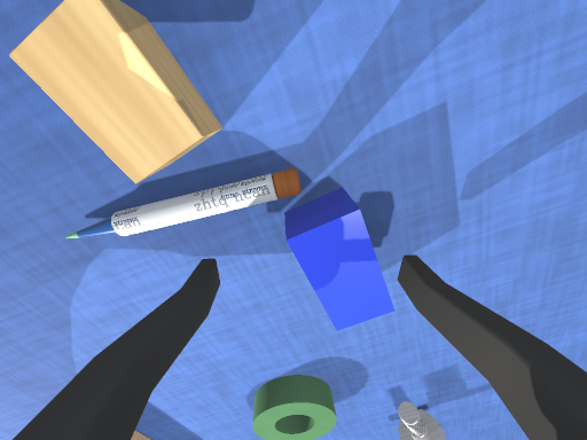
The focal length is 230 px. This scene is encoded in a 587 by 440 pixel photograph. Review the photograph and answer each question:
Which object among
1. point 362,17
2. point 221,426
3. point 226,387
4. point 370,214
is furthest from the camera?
point 221,426

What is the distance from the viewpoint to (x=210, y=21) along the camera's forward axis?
80mm

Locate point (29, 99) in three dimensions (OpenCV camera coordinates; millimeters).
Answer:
(-101, -46, 87)

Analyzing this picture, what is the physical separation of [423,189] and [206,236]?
0.373 feet

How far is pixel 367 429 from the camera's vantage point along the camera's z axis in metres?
0.234

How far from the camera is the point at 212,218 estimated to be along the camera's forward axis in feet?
0.376

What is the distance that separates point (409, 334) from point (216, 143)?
0.592 feet

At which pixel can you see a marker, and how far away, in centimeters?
[196, 205], 9.9 centimeters

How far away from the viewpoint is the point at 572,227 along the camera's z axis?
0.131 metres

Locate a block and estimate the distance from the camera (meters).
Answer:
(338,258), 0.098 meters

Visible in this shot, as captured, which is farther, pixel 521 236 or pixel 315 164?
pixel 521 236

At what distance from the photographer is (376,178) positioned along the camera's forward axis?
0.362ft

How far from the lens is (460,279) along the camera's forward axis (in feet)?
0.474

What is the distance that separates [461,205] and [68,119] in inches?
7.26

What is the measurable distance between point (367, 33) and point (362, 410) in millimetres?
286

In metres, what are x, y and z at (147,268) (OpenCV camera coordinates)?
(-0.081, 0.027, 0.126)

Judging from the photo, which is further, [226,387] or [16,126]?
[226,387]

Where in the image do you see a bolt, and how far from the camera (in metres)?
(417, 424), 0.178 metres

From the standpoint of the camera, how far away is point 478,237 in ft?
0.428

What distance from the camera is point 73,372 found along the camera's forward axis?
0.164 m
